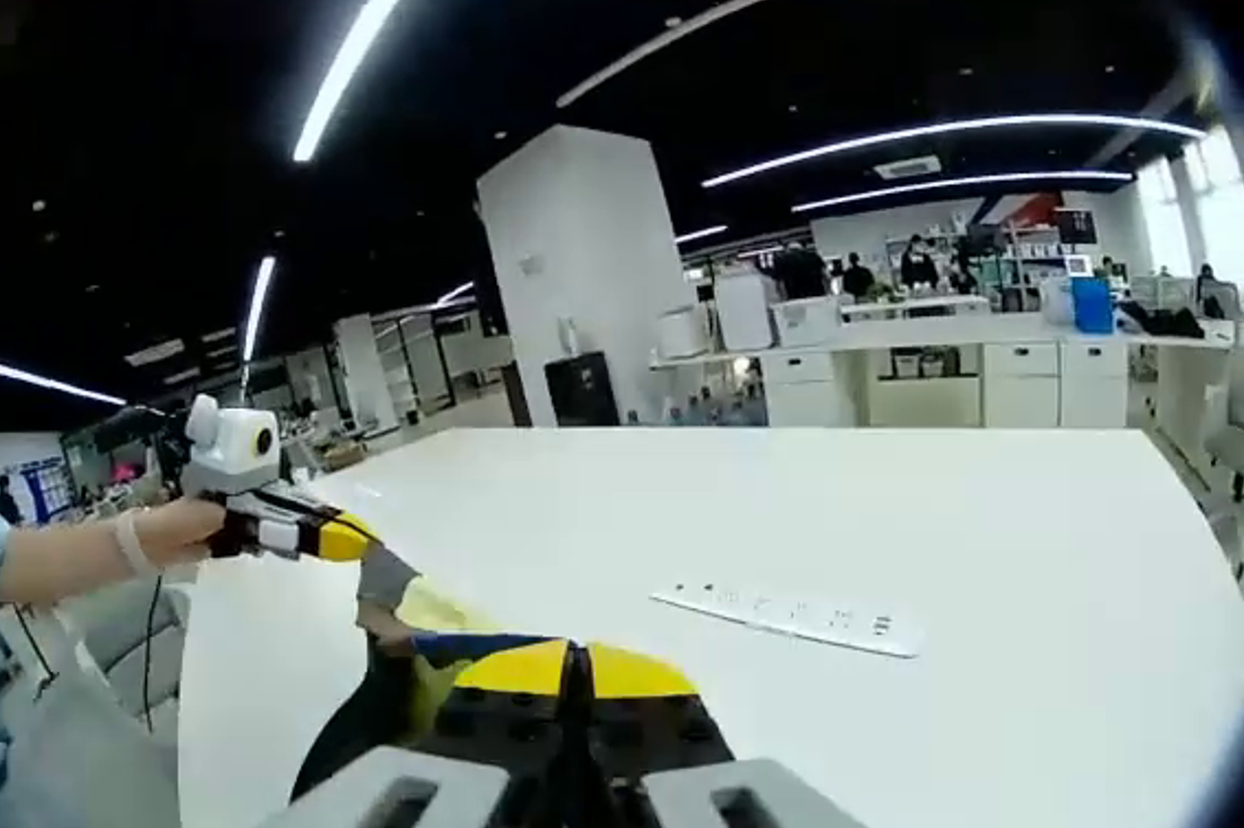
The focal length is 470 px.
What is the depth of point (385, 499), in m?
1.125
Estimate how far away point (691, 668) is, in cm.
35.4
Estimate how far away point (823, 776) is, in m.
0.202
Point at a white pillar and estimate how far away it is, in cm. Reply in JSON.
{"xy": [574, 214], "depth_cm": 278.0}
